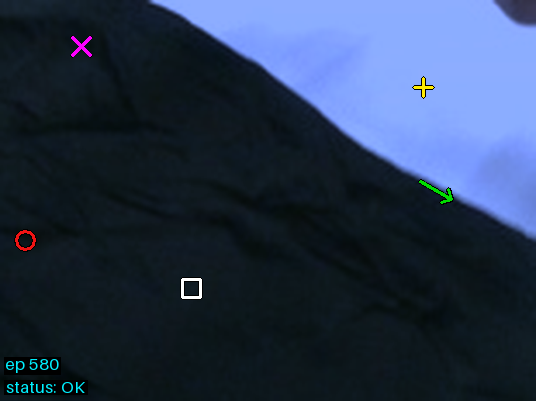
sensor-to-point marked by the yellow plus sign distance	14.4 inches
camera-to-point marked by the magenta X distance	11.0 inches
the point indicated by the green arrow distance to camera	12.5 inches
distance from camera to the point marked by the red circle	9.2 inches
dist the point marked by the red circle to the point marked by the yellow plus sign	8.4 inches
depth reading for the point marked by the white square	9.8 inches
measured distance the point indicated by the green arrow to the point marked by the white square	4.9 inches
